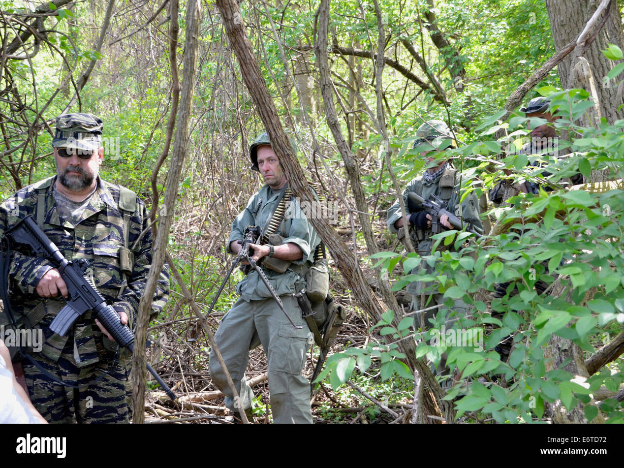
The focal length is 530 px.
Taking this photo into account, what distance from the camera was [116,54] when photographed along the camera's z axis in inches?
333

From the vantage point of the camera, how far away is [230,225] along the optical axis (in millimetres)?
5359

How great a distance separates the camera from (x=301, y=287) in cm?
365

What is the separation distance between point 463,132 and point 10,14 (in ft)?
17.2

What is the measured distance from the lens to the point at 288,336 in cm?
350

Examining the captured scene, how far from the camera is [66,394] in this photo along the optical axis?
286 cm

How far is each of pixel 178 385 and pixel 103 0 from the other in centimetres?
424

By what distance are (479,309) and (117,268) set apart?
2175mm

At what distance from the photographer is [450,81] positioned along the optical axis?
8252 millimetres

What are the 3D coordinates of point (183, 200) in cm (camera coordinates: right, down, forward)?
(-158, -41, 648)

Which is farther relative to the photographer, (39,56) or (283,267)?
(39,56)

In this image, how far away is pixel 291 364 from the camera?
3.44 meters

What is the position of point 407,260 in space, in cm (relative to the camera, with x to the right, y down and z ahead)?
(29, 8, 158)

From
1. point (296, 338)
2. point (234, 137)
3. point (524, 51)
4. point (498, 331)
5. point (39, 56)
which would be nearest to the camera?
point (498, 331)

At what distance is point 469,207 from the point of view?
4.29 metres

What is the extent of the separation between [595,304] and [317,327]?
2.62 meters

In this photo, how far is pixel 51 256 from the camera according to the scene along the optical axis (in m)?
2.89

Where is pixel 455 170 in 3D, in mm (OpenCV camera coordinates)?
(1248, -552, 4579)

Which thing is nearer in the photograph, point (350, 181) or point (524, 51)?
point (350, 181)

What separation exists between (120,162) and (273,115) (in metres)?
5.35

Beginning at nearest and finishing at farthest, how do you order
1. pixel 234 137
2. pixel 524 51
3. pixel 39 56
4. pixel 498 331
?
pixel 498 331 < pixel 234 137 < pixel 524 51 < pixel 39 56

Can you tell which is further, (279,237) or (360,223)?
(279,237)

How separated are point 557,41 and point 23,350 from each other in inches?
152
